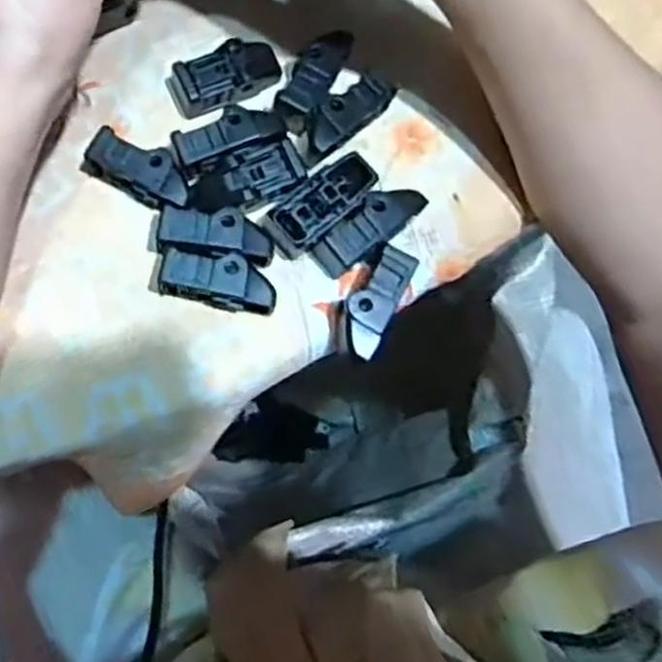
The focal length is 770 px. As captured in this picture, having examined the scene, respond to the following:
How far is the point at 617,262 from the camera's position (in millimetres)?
352

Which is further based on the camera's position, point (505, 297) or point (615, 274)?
point (505, 297)

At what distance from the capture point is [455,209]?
1.172 feet

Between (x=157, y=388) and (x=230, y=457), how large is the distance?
761 millimetres

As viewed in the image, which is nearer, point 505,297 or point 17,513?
point 17,513

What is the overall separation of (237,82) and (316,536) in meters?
0.303

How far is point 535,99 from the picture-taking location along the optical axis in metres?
0.316

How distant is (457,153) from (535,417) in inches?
12.96

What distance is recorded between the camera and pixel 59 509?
55.8cm

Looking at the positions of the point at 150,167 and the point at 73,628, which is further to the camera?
the point at 73,628

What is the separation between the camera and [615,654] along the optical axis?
31.7 centimetres

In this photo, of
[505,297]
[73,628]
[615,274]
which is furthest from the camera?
[505,297]

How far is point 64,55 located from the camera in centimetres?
24.2

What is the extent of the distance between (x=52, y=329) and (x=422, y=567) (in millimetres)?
378

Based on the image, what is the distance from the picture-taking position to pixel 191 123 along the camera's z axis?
1.109 ft

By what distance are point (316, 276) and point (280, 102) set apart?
78 millimetres

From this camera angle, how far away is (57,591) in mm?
525

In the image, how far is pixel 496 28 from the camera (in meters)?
0.290

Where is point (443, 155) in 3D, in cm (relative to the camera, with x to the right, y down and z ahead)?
(5.0, -8.3, 36.0)

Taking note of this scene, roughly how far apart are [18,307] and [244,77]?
0.460ft

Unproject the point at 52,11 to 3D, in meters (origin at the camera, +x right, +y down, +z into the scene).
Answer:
(-0.092, -0.106, 0.232)

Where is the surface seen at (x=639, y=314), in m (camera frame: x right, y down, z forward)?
(0.132, -0.010, 0.366)

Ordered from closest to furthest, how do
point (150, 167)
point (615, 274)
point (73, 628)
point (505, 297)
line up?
point (150, 167), point (615, 274), point (73, 628), point (505, 297)
